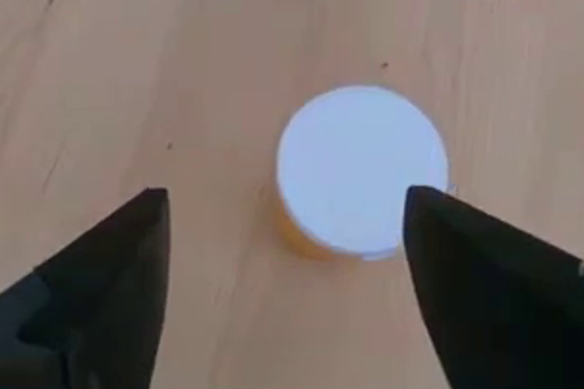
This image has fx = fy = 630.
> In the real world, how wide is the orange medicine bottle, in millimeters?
45 mm
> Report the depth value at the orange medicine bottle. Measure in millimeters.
161 mm
